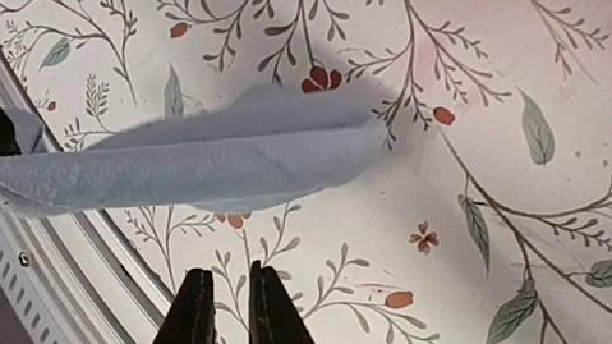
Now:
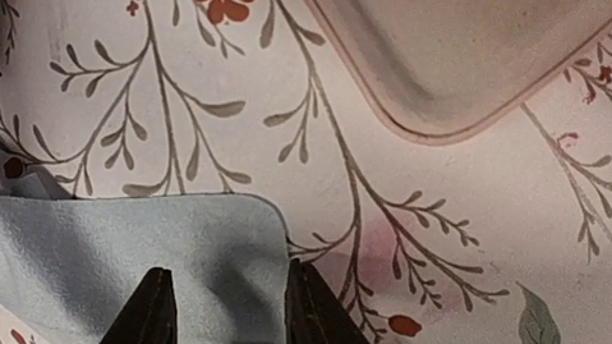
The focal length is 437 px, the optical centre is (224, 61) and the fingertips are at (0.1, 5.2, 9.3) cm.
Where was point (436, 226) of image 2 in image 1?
[460, 44]
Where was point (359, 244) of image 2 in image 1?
[413, 55]
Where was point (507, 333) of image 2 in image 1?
[514, 125]
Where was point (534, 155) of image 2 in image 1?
[518, 2]
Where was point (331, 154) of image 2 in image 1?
out of view
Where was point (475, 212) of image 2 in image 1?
[484, 35]
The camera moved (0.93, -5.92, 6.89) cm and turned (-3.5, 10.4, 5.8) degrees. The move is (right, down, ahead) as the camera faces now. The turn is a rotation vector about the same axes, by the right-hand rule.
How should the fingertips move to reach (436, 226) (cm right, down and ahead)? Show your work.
In image 1: (460, 44)
Lens distortion: too large to triangulate
Depth ~ 8.5 cm
Right of the camera ~ 4.7 cm
Down from the camera ~ 3.7 cm
Offset = (right, down, depth) - fingertips = (4.7, 3.7, 8.5) - (0.1, 5.2, 9.3) = (4.6, -1.5, -0.8) cm
Between the fingers? maybe
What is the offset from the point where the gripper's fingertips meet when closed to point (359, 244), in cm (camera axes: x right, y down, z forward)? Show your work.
In image 1: (413, 55)
Lens distortion: too large to triangulate
Depth ~ 9.1 cm
Right of the camera ~ 3.1 cm
Down from the camera ~ 4.2 cm
Offset = (right, down, depth) - fingertips = (3.1, 4.2, 9.1) - (0.1, 5.2, 9.3) = (3.0, -1.0, -0.2) cm
Between the fingers? maybe
